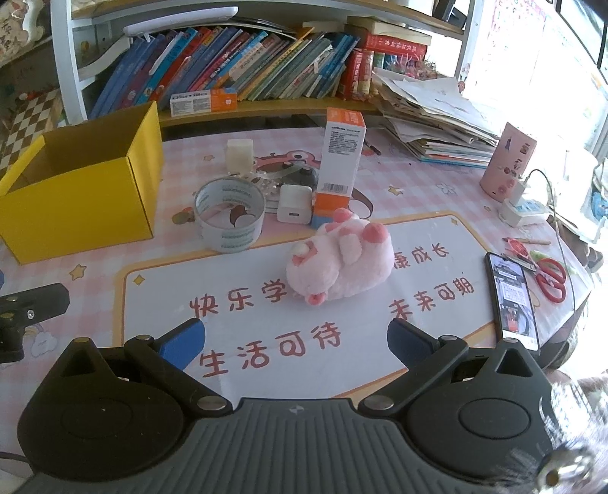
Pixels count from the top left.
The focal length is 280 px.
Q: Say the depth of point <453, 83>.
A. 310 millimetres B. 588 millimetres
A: B. 588 millimetres
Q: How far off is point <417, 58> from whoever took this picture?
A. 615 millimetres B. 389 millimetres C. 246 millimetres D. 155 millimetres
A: A. 615 millimetres
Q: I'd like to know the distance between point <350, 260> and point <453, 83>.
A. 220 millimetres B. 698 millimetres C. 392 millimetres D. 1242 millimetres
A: B. 698 millimetres
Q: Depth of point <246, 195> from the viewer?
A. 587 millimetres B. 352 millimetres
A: B. 352 millimetres
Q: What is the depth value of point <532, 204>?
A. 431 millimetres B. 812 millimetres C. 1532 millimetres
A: A. 431 millimetres
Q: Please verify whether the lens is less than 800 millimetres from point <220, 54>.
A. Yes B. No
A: A. Yes
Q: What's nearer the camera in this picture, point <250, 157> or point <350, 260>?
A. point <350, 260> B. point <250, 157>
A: A. point <350, 260>
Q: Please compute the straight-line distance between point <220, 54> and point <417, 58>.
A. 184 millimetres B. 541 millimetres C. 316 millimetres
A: B. 541 millimetres
